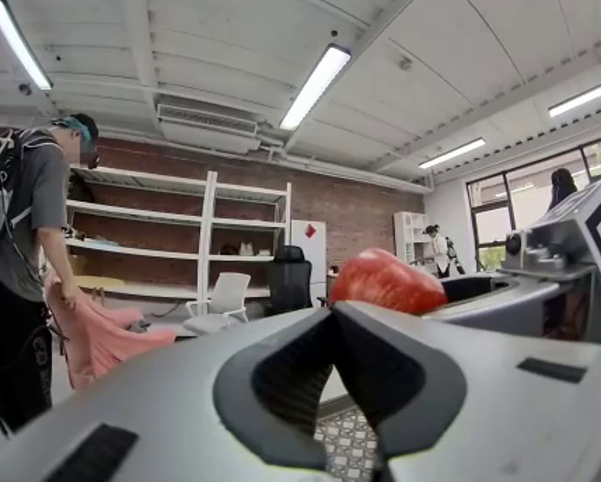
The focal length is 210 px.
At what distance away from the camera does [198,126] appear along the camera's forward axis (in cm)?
218.4

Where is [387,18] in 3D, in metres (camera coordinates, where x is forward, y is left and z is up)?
(0.907, -0.588, 1.539)

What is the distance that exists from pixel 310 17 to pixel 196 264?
2.835 metres

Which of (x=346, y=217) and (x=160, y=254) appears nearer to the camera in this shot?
(x=160, y=254)

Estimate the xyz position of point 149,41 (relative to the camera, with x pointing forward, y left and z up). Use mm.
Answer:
(1131, 1384, 1645)

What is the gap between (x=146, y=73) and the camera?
55.71 inches

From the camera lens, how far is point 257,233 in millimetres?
2900

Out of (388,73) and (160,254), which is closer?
(388,73)

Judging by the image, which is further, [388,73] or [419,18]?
[388,73]

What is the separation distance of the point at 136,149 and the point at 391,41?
3281 mm

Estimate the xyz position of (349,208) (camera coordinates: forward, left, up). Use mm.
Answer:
(3676, -880, 582)

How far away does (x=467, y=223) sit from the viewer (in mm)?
3683

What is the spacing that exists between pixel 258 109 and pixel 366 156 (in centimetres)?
213.9

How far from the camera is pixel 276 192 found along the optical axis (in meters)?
2.568

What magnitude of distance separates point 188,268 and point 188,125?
174.4 cm

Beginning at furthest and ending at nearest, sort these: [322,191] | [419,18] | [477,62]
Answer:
[322,191] > [477,62] > [419,18]

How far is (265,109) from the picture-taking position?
7.189 feet

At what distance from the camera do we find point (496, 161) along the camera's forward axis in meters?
2.830

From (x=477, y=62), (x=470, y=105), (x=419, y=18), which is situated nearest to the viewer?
(x=419, y=18)

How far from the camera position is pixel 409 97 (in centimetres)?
184.6

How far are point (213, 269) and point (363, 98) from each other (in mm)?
2745

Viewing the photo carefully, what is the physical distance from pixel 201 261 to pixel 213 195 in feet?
2.403

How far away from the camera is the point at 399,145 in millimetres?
2964
